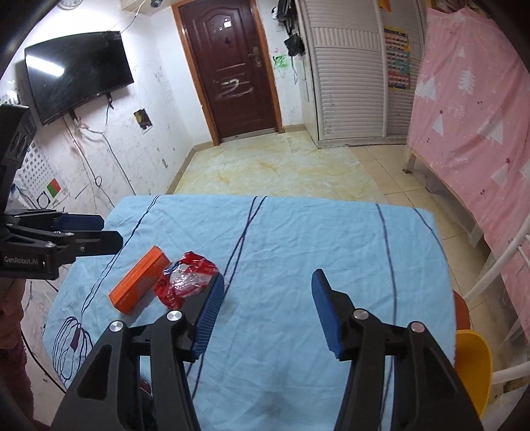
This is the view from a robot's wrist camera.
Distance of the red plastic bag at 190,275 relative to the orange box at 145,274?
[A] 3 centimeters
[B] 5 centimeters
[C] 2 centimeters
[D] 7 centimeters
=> D
